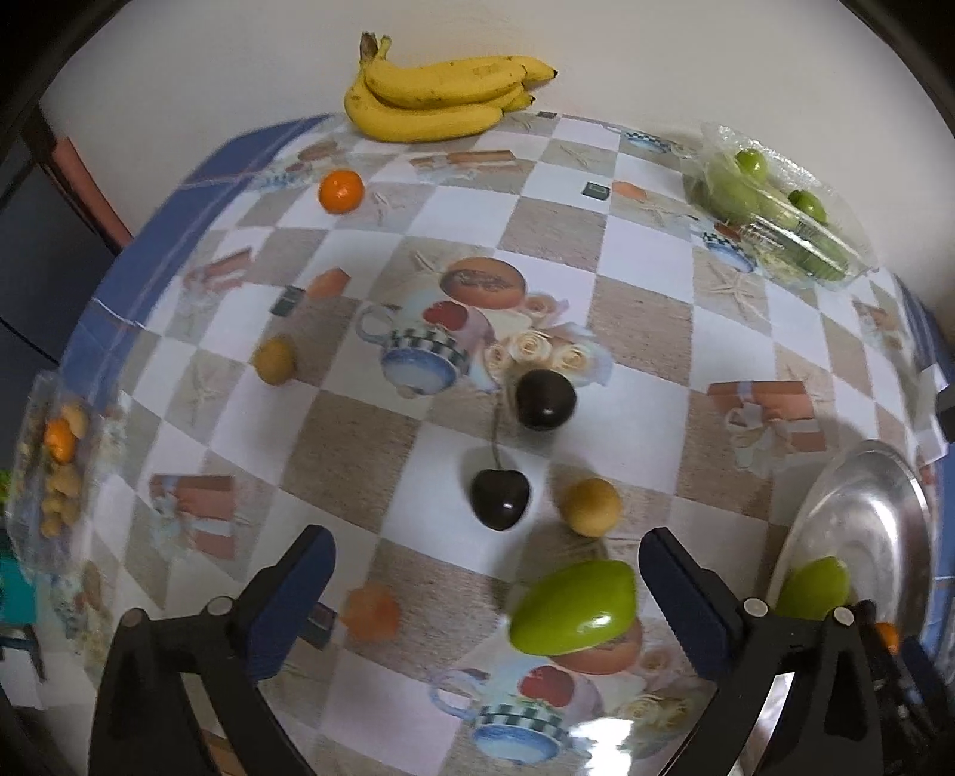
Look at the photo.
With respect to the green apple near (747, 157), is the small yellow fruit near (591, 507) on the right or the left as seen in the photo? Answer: Left
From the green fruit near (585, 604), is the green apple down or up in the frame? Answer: Up
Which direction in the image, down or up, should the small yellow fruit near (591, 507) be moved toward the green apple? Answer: Up
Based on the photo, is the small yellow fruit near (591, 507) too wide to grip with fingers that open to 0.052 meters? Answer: No
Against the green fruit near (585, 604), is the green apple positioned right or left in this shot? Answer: Right
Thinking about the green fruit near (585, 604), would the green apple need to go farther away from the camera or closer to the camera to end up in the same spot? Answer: Closer
